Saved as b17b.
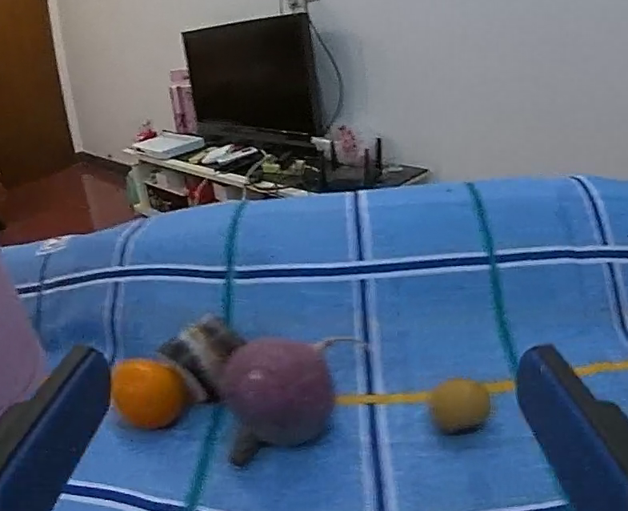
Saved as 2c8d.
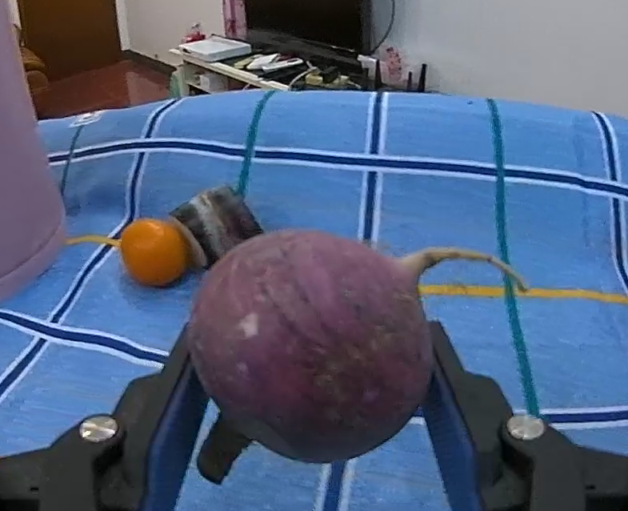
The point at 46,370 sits 0.20 m from the camera.
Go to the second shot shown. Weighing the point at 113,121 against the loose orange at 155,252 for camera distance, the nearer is the loose orange at 155,252.
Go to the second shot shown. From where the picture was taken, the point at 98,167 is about 0.33 m away.
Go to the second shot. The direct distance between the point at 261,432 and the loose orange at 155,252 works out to 0.18 m.
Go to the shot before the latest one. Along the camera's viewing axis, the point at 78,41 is 3.29 m out.
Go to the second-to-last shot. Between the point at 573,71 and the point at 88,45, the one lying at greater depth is the point at 88,45.
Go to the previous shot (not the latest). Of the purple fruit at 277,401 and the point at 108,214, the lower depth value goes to the purple fruit at 277,401.
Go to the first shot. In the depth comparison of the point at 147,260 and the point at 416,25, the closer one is the point at 147,260.
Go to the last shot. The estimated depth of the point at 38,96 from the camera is 2.73 m.
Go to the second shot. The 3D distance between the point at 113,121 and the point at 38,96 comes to 3.05 m.
